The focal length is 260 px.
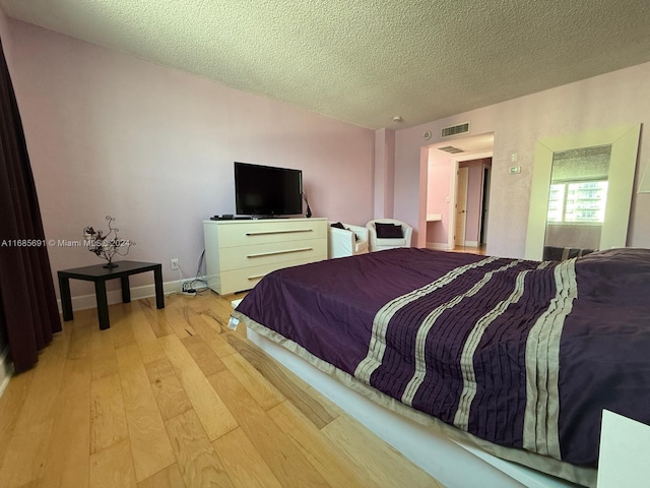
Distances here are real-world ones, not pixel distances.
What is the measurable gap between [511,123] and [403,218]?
2.02m

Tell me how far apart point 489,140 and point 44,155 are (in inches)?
223

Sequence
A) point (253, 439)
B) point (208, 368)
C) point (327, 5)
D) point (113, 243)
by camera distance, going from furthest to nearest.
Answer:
1. point (113, 243)
2. point (327, 5)
3. point (208, 368)
4. point (253, 439)

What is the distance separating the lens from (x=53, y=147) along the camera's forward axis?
84.0 inches

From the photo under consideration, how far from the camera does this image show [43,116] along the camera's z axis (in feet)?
6.84

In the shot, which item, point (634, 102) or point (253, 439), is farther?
point (634, 102)

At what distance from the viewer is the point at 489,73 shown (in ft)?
8.98

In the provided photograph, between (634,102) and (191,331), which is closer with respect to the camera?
(191,331)

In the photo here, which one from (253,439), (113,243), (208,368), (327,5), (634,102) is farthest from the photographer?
(634,102)

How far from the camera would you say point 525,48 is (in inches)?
91.1

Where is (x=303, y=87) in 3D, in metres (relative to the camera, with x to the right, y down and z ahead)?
(-0.26, -1.85, 3.06)

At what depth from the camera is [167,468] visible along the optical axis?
2.93ft

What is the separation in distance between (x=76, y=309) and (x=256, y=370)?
1.99 meters

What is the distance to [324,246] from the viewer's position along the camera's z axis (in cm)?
344

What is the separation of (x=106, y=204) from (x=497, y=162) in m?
4.62

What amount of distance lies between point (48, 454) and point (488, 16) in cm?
348

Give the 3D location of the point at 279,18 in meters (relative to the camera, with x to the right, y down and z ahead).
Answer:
(-0.34, -1.70, 1.95)

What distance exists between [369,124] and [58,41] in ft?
12.1

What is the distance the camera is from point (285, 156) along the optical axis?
11.6 feet

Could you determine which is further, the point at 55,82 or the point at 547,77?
the point at 547,77

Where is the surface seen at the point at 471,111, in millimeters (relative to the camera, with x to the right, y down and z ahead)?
(2132, -1925, 3756)

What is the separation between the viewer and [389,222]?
14.6ft

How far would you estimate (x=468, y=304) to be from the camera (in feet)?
3.18
